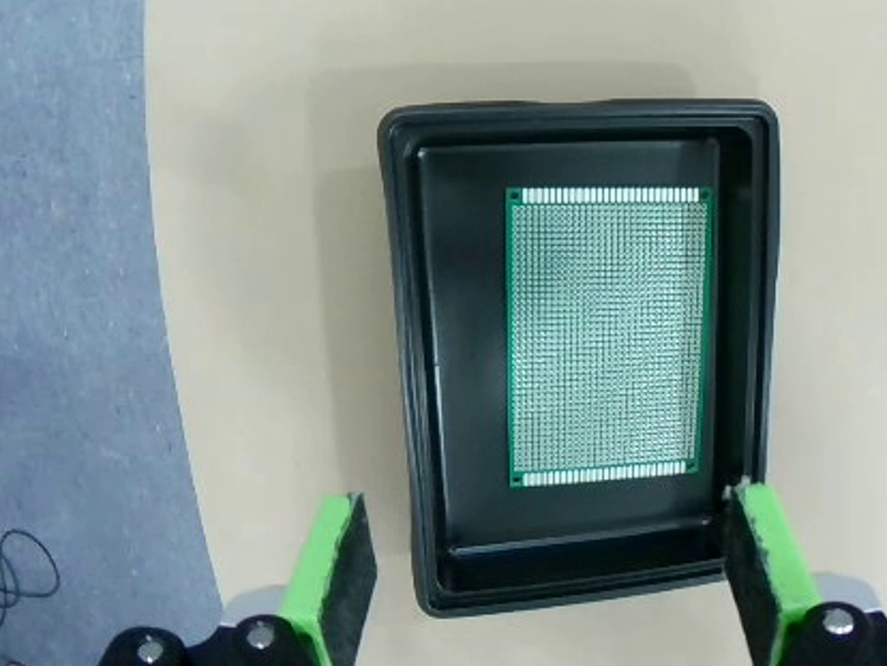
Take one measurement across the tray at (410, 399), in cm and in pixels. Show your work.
Physical size ≈ 13.4 cm
Edges: (401, 361), (771, 350)
Apparent size = √((771 − 401)² + (361 − 350)²) = 370 px
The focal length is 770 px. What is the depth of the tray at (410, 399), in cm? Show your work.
Depth = focal length × physical size ÷ apparent size = 770 × 13.4 ÷ 370 = 27.9 cm
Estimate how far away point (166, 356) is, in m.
1.121
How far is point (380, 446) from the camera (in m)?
0.295
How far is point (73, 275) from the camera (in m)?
1.070
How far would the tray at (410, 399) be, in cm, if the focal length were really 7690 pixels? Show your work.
Depth = focal length × physical size ÷ apparent size = 7690 × 13.4 ÷ 370 = 278.5 cm
